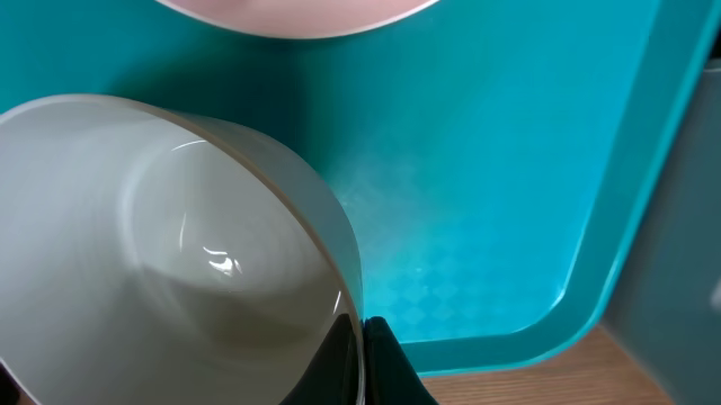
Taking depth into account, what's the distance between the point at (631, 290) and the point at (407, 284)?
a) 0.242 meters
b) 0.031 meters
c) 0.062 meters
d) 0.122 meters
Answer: d
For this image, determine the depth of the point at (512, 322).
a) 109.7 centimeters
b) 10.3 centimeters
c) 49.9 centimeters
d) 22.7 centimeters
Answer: d
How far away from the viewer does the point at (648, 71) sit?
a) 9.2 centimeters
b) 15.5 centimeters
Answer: b
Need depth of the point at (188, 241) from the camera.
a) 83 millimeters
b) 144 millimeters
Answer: b
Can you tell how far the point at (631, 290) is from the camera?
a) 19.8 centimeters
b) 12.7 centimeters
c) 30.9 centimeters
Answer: a
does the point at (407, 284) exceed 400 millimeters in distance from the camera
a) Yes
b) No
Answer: b
